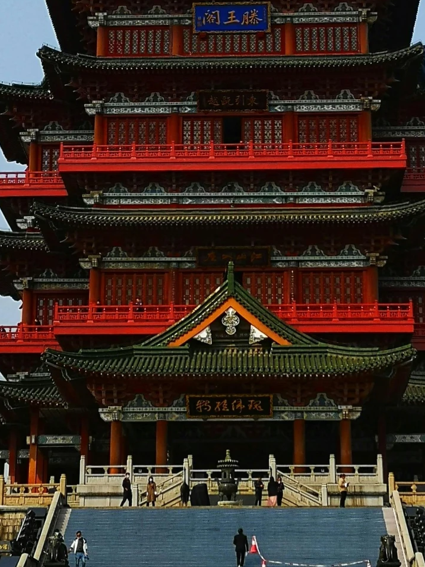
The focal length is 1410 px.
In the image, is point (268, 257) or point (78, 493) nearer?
point (78, 493)

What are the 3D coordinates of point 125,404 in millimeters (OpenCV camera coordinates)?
(-3173, 4398, 52039)

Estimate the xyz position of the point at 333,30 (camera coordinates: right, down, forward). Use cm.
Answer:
(543, -1135, 6291)

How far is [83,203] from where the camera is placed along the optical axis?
206 feet

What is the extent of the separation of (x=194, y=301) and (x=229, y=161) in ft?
20.8

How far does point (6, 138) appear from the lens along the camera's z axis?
69812 millimetres

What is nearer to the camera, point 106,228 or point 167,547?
point 167,547

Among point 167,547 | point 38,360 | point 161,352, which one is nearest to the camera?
point 167,547

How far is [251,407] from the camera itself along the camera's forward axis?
5160 cm

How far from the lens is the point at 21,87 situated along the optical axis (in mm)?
65725

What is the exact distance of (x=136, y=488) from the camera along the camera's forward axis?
47.0 m

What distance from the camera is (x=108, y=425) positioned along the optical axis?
57.4m

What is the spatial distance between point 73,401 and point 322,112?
17.2m

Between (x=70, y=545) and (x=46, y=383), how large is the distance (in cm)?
1756

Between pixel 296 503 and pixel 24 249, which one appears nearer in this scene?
pixel 296 503

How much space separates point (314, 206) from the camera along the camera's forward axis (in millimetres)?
60658

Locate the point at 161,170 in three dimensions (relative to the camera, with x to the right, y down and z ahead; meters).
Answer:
(-2.18, -4.88, 60.62)

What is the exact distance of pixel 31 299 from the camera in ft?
211

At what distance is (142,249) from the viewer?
197 feet

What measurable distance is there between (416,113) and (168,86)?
12032 mm

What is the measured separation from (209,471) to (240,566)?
28.0 ft

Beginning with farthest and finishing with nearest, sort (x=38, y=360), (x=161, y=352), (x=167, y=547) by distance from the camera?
(x=38, y=360) > (x=161, y=352) > (x=167, y=547)

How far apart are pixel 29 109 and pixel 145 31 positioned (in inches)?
285
